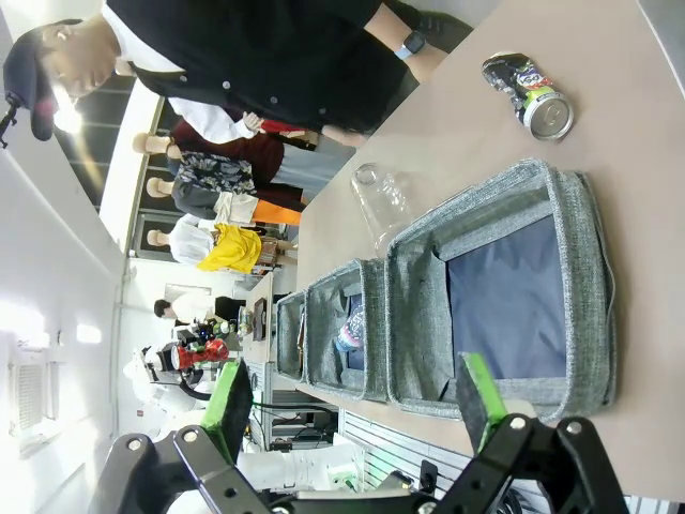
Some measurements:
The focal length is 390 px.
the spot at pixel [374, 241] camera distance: 776 mm.
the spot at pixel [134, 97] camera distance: 4147 mm.
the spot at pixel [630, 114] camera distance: 269 mm.
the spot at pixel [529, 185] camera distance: 323 mm.
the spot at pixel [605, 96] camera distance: 296 mm.
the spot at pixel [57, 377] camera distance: 2626 mm.
